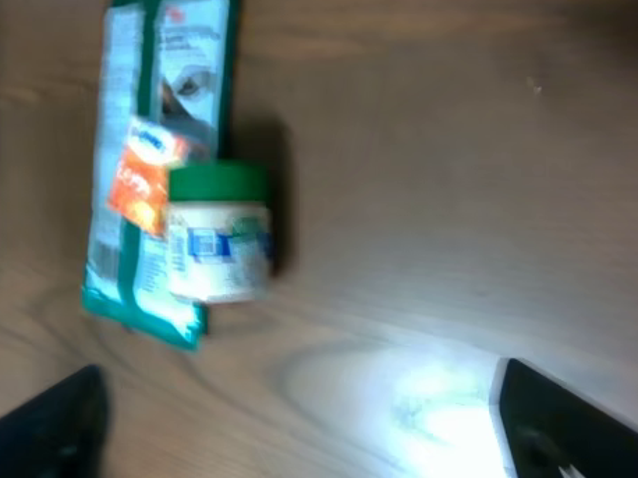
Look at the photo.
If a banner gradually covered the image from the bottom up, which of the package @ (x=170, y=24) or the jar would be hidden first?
The jar
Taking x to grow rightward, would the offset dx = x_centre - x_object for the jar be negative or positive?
Positive
